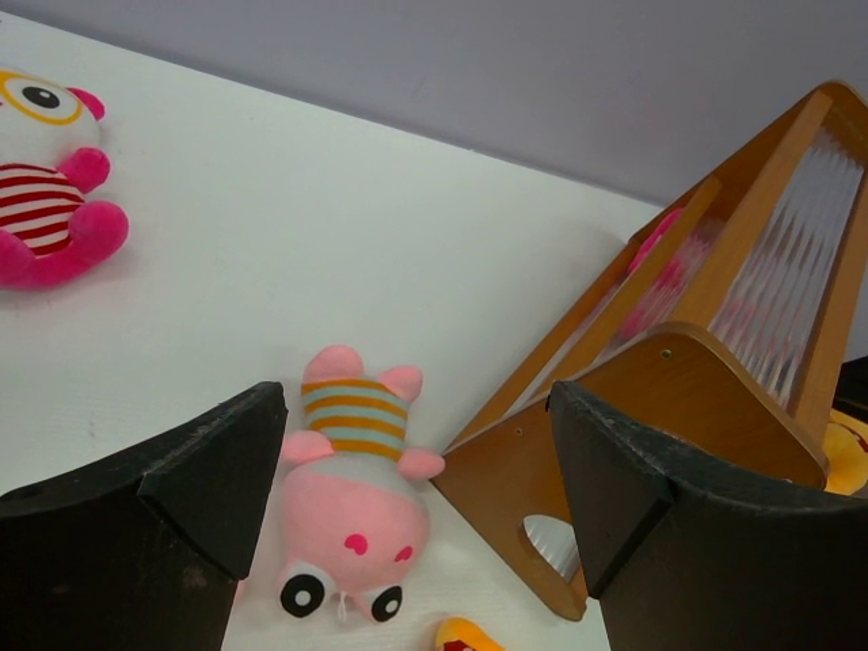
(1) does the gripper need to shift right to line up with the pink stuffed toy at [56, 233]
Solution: no
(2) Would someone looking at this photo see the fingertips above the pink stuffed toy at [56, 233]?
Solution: no
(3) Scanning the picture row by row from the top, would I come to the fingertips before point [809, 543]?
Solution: yes
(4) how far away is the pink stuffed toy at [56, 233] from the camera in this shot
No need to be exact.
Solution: 388 mm
